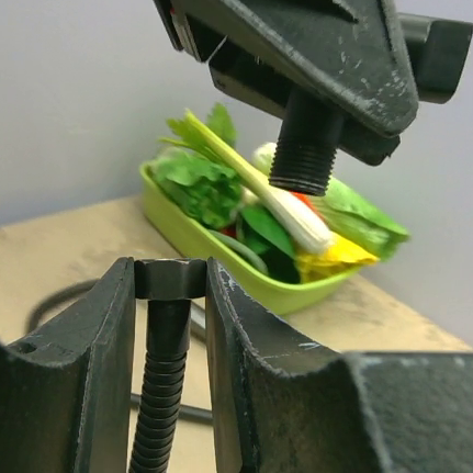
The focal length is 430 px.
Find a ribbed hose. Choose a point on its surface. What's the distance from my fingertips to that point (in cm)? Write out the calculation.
Where the fingertips would meet: at (170, 268), depth ~ 14.9 cm
Ribbed hose: at (164, 376), depth ~ 14.3 cm
Forward = object depth - fingertip depth = 14.3 - 14.9 = -0.6 cm
Right of the fingertips ~ -0.2 cm
Down from the fingertips ~ 3.5 cm
Straight-line distance = sqrt(forward**2 + right**2 + down**2) = sqrt((-0.6)**2 + (-0.2)**2 + 3.5**2) = 3.6 cm
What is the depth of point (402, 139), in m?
0.690
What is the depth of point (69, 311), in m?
0.097
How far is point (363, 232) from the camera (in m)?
0.636
